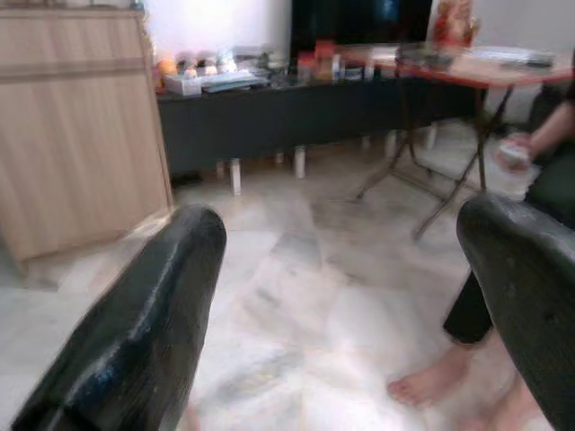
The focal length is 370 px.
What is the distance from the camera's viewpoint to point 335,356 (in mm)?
1047

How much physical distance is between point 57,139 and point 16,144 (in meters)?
0.108

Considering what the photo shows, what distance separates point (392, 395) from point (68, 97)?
129.3cm

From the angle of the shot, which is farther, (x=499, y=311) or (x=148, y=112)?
(x=148, y=112)

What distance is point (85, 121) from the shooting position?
1186mm

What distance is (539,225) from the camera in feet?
0.249

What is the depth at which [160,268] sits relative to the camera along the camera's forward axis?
0.224 ft

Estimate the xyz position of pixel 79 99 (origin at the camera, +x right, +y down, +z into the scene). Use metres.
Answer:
(-0.666, -0.357, 1.152)

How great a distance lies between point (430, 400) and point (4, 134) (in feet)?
4.698

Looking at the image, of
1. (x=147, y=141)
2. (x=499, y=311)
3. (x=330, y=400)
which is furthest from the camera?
(x=147, y=141)

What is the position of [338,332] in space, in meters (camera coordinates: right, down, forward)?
(0.155, 0.377, 1.120)

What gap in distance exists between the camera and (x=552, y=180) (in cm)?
83.0

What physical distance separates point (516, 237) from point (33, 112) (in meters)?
1.357

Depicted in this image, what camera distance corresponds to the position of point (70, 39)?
107.3 cm

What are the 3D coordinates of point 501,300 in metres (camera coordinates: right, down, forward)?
(0.049, 0.020, 0.082)

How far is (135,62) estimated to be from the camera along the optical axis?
1.186 m

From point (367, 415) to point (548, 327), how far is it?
0.979 metres

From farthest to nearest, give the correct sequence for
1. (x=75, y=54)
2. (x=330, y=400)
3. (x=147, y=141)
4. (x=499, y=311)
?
(x=147, y=141), (x=75, y=54), (x=330, y=400), (x=499, y=311)

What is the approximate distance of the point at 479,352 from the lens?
1068 mm

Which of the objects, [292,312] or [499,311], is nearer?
[499,311]

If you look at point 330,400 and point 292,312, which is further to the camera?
point 292,312

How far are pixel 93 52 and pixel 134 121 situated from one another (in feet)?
0.781

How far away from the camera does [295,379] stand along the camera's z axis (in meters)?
0.982
